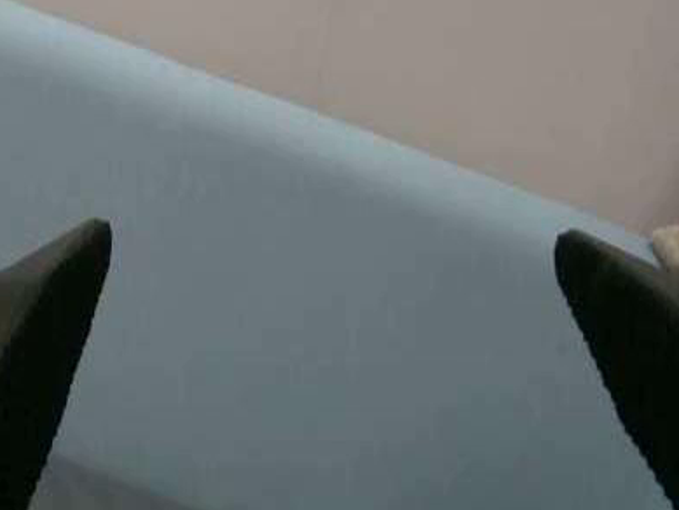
[request] what depth is the surface at x=175, y=456 at
No need to be exact.
[reply] approximately 69 centimetres
[request] I'd like the distance from the camera to the surface at x=494, y=117. No need to be exact.
[reply] approximately 78 centimetres
[request] What depth does the camera see the surface at x=355, y=495 at? No need to be exact.
[reply] approximately 71 centimetres
[request] I'm wondering how far the surface at x=494, y=117 is from the surface at x=259, y=95. No need to be exact.
[reply] approximately 33 centimetres
